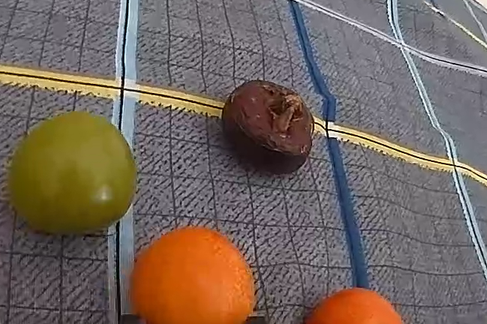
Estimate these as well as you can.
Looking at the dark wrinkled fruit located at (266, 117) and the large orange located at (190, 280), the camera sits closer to the large orange.
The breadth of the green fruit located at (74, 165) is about 37 mm.
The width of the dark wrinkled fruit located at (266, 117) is 37 mm.
